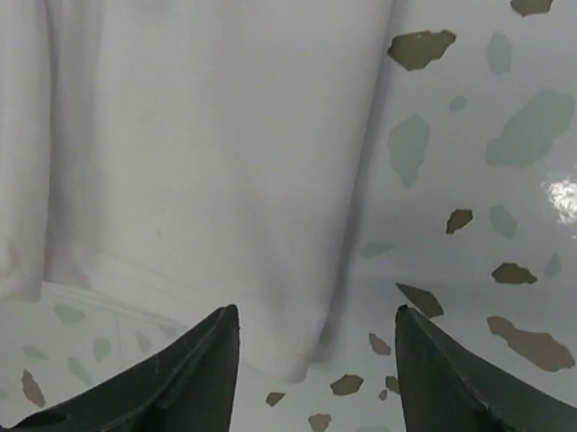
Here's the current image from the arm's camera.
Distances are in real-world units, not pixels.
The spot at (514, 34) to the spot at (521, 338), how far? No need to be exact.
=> Estimated: 95 millimetres.
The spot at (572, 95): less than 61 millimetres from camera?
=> No.
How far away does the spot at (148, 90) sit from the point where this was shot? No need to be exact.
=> Estimated at 193 millimetres.
